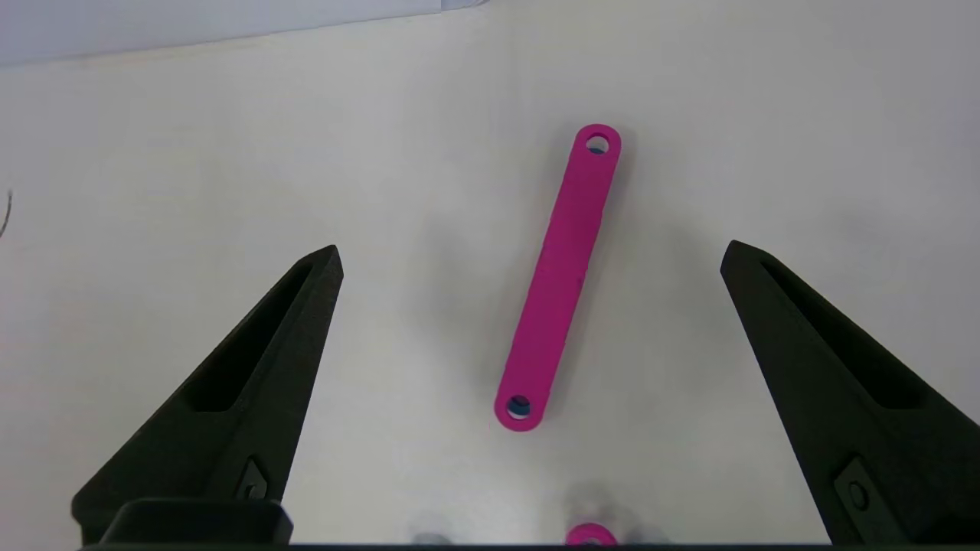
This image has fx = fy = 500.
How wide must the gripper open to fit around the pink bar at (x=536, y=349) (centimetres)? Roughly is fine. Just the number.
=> 2
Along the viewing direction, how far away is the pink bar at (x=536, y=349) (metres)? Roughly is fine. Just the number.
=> 0.20
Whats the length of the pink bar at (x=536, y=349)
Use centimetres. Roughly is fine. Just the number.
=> 13
